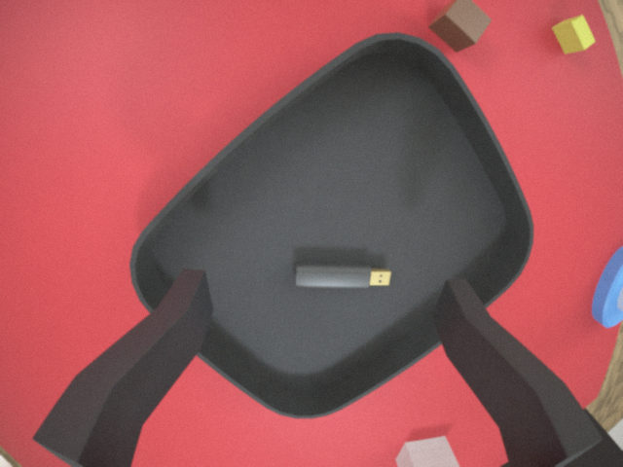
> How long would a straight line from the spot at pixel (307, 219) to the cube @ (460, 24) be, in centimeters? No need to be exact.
14 cm.
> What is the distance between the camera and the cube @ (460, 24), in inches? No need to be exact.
5 in.
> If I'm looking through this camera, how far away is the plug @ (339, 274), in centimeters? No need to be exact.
16 cm.
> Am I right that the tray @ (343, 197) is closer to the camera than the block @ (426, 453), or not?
Yes.
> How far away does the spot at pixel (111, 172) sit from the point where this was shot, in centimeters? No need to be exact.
15 cm.
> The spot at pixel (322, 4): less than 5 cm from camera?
No.
